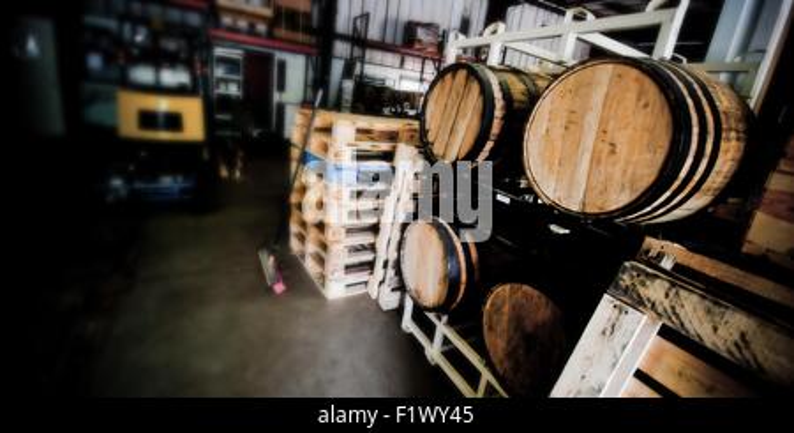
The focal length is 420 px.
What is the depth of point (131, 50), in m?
4.369
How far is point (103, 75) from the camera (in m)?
4.413
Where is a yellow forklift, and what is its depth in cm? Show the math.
Location: (161, 113)
Edge pixels: (159, 200), (161, 16)
Apparent size = √((161 − 159)² + (200 − 16)²) = 184 px
Physical size ≈ 205.0 cm
Distance = focal length × physical size / apparent size = 420 × 205.0 / 184 = 467.9 cm
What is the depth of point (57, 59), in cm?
395.0
